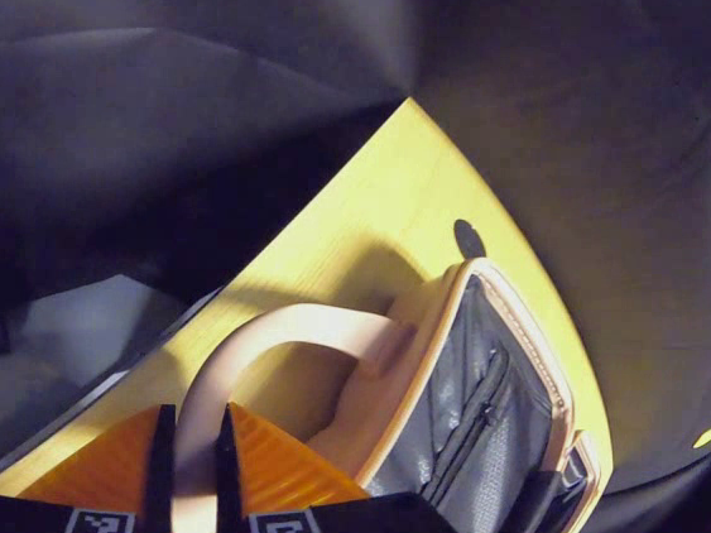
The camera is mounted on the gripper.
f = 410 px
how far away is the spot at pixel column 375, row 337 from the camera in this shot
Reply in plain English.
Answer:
Around 7.6 inches.
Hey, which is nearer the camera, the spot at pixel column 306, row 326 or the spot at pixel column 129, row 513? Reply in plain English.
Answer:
The spot at pixel column 129, row 513, by the look of it.
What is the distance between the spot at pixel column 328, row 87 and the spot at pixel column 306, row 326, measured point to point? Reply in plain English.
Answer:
About 11.5 inches.
